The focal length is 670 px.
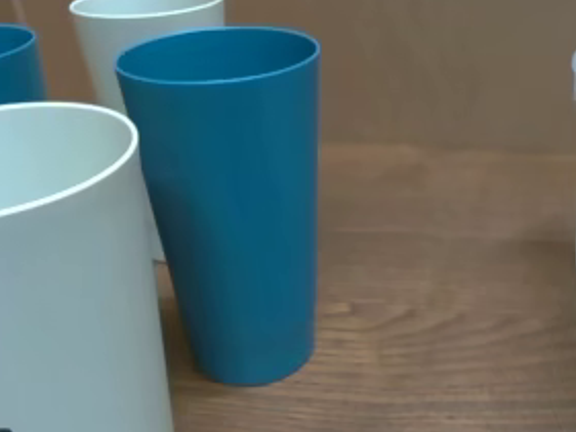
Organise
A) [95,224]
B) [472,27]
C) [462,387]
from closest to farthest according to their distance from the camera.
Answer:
[95,224]
[462,387]
[472,27]

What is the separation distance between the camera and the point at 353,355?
364 mm

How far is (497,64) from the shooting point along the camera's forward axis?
56.0 cm

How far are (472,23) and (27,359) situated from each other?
46.4cm

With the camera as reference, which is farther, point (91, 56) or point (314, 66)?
point (91, 56)

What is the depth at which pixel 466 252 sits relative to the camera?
0.45 m

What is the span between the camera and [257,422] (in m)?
0.33

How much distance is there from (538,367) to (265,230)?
16.5 centimetres

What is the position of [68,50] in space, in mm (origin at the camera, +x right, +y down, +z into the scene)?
(-205, -157, 656)

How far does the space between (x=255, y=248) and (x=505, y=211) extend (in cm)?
25.8

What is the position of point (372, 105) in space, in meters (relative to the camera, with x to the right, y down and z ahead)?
(0.078, -0.101, 0.607)

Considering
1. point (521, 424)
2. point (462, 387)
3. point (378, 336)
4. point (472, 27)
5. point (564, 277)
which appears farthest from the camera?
point (472, 27)

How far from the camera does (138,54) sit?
0.32 meters

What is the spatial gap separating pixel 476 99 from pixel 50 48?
40.4 centimetres

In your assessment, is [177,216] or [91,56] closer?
[177,216]

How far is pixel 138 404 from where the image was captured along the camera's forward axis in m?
0.24

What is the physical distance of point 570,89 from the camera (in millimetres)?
554

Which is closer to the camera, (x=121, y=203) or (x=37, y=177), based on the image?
(x=121, y=203)

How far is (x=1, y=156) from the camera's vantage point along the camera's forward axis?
0.25 meters

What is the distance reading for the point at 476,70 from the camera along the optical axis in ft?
1.86

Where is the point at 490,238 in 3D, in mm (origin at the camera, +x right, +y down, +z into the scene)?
(144, 16, 459)

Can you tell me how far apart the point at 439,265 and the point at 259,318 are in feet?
0.52
